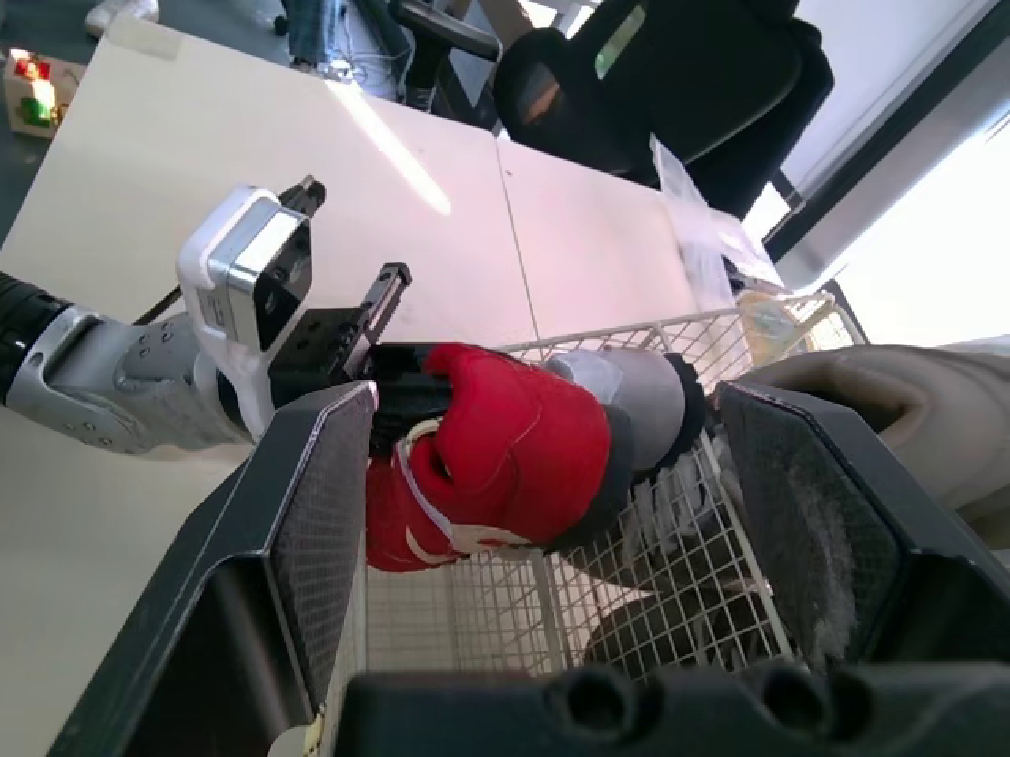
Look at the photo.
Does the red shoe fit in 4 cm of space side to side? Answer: No
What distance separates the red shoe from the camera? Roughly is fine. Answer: 18 cm
